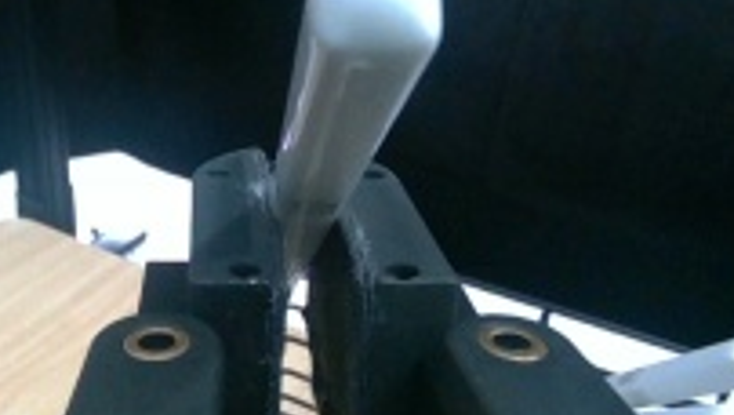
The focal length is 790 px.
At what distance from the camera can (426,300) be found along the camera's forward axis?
0.268ft

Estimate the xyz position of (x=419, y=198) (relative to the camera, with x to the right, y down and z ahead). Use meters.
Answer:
(0.078, -0.015, 1.331)

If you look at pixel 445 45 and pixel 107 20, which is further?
pixel 107 20

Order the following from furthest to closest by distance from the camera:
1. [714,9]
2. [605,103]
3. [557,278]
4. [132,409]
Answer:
[557,278]
[605,103]
[714,9]
[132,409]

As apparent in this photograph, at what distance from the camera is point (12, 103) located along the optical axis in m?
1.334

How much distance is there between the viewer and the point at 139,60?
1461mm

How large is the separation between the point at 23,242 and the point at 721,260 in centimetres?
98.2

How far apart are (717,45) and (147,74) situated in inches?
36.87

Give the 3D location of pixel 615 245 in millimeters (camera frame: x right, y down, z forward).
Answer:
(352, 55, 1242)

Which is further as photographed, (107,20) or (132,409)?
(107,20)

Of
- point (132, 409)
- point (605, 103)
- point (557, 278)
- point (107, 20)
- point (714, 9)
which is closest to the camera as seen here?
point (132, 409)

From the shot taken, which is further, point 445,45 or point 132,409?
point 445,45

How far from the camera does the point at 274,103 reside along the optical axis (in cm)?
137.5

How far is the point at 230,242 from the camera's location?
0.284 feet

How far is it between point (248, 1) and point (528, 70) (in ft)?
1.531

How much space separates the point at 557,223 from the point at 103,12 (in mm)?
872

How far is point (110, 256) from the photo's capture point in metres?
0.524

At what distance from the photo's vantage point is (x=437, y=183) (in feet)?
4.300

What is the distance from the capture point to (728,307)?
121.9 centimetres

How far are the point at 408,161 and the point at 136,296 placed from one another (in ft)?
2.817

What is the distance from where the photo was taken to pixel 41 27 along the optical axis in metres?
1.302

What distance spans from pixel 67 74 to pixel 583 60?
88.2 centimetres

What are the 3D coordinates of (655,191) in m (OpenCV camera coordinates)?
(0.389, -0.024, 1.188)
